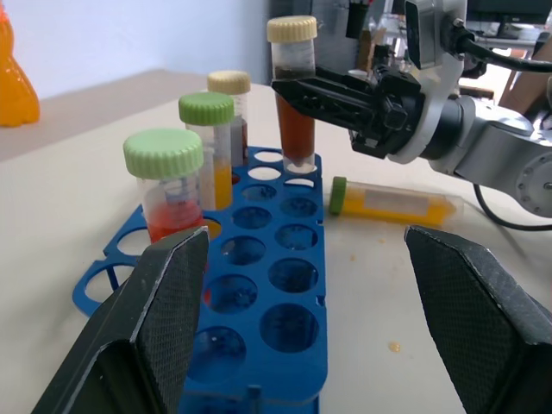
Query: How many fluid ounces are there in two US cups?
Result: 16 fluid ounces
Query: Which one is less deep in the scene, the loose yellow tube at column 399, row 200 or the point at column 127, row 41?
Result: the loose yellow tube at column 399, row 200
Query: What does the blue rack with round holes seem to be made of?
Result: Plastic
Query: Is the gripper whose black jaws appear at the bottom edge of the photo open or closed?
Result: Open
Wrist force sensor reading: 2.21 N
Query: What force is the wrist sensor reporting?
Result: 2.21 N
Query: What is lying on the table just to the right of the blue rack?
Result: A green-capped tube of yellow-orange liquid
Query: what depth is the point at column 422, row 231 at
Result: approximately 3.7 inches
